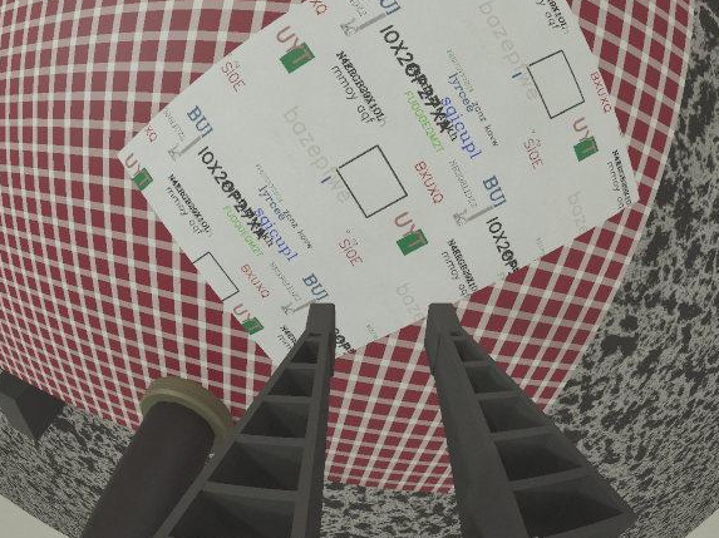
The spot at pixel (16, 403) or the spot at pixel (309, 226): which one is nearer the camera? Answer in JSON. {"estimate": "spot at pixel (309, 226)"}
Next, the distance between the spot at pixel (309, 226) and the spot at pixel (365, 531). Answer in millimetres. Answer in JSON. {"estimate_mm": 1921}
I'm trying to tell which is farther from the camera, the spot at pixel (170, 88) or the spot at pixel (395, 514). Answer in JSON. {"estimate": "spot at pixel (395, 514)"}
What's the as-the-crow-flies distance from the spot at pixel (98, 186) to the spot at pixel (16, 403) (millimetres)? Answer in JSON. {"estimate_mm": 1507}
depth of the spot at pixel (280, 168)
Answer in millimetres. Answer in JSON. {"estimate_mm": 210}
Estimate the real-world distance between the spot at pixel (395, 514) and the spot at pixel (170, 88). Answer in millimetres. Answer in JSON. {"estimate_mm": 1836}
